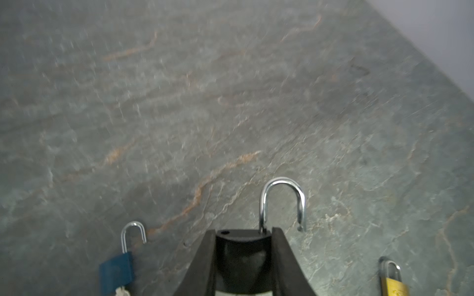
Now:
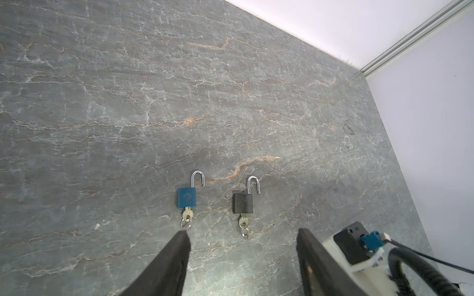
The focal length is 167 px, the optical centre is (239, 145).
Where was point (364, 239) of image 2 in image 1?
moved
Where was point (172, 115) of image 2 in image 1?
[87, 157]
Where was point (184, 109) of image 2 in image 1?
[104, 142]
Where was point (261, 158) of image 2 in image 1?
[232, 163]
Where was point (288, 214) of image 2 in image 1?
[294, 231]
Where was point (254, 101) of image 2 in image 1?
[207, 90]
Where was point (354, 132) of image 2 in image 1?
[368, 70]
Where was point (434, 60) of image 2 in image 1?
out of view
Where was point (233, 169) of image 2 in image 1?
[190, 196]
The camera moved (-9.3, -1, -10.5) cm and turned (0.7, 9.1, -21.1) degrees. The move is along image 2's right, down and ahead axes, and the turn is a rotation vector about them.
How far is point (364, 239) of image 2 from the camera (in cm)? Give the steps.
Same point in image 1: it moved, so can't triangulate
Estimated depth ≈ 20.1 cm
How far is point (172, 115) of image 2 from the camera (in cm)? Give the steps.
Same point in image 1: (87, 157)
Lens distortion: small
Corrected for the turn = (87, 157) rotated by (-0.7, -9.1, 21.1) degrees = (38, 90)
Shift in x = 38 - 172 = -134 px
Pixels from centre = 38 - 239 = -201 px
Depth = (focal length · move right - pixels from centre · move ahead) / shift = (167 · (-9.3) - (-201) · (-10.5)) / (-134) = (-1553.1 - 2110.5) / (-134) = -3663.6 / (-134) = 27.3 cm
